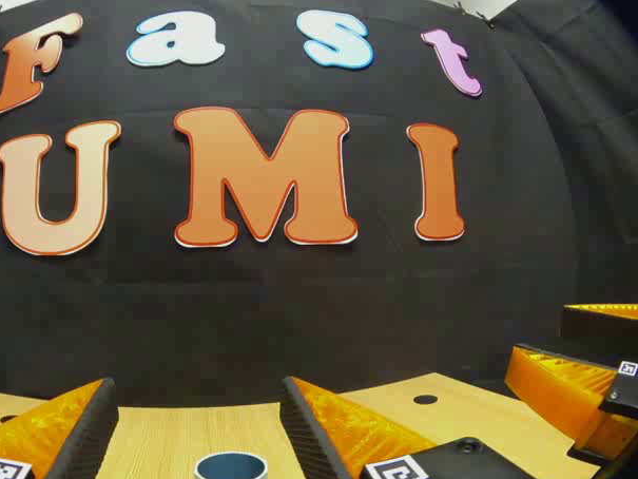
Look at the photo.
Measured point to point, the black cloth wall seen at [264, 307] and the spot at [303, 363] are 7 inches apart.
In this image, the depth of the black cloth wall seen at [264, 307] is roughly 26 inches.
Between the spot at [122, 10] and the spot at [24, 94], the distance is 16 inches.
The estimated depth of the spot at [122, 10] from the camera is 24 inches.
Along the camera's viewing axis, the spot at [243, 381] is 25 inches out.
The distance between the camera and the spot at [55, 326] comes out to 20 inches.
